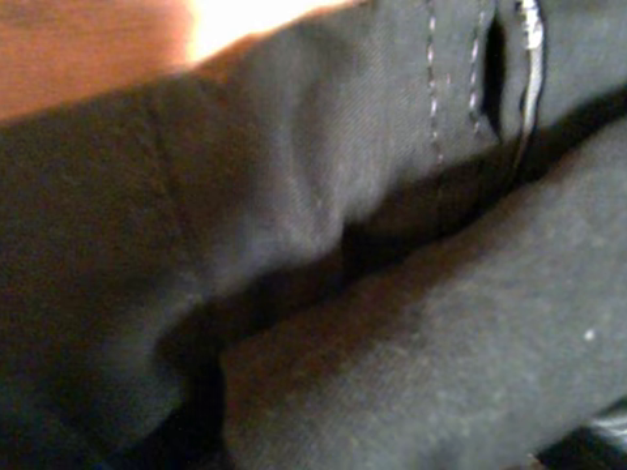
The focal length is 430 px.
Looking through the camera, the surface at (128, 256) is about 77 millimetres away.
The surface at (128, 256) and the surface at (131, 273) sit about 3 millimetres from each other.
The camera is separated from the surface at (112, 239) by 76 millimetres.
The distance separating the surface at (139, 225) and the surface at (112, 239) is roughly 5 millimetres.
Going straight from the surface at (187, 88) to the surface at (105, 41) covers 14 millimetres.
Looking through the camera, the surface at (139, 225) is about 77 millimetres away.
